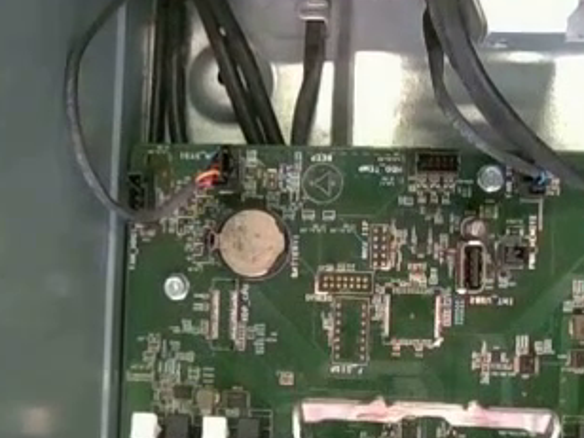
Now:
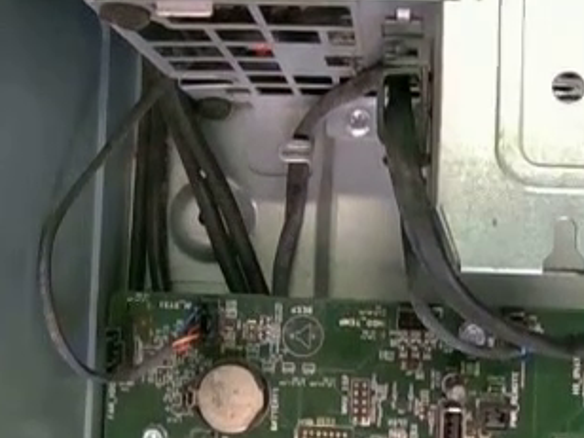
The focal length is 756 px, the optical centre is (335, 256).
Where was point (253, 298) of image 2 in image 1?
[273, 148]
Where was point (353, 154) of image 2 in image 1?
[370, 12]
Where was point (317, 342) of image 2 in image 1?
[337, 189]
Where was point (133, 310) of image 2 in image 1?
[154, 161]
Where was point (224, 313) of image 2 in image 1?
[245, 163]
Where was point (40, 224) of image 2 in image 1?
[67, 48]
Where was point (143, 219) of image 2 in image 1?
[162, 80]
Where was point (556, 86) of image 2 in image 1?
out of view
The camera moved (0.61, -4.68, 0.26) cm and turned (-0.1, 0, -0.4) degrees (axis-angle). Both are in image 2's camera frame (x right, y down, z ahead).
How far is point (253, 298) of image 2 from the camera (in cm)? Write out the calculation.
Same point in image 1: (273, 148)
Lens distortion: small
With the camera's turn undone = (273, 148) rotated by (0.1, 0, 0.4) degrees = (274, 146)
Disparity in y = 146 - 298 = -152 px
Pixels from centre = 146 - 256 = -110 px
Depth = (focal length × move down - pixels from centre × move ahead) / disparity = (756 × (-4.68) - (-110) × 0.26) / (-152) = (-3538.08 - (-28.6)) / (-152) = -3509.48 / (-152) = 23.1 cm
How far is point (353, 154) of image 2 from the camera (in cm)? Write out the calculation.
Same point in image 1: (370, 12)
Lens distortion: small
With the camera's turn undone = (370, 12) rotated by (0.1, 0, 0.4) degrees = (372, 11)
Disparity in y = 11 - 154 = -143 px
Pixels from centre = 11 - 256 = -245 px
Depth = (focal length × move down - pixels from centre × move ahead) / disparity = (756 × (-4.68) - (-245) × 0.26) / (-143) = (-3538.08 - (-63.7)) / (-143) = -3474.38 / (-143) = 24.3 cm
